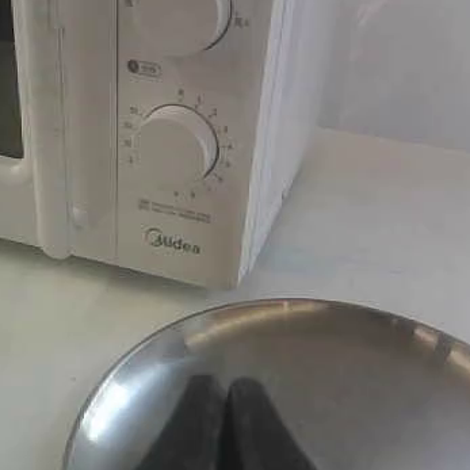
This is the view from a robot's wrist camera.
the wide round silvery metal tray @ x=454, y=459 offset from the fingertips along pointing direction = 18.6 cm
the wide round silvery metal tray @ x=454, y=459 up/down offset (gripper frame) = 15.1 cm down
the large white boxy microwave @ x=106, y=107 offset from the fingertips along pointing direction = 27.9 cm
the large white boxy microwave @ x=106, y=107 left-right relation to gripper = Left
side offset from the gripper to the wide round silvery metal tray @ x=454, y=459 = 12.1 cm right
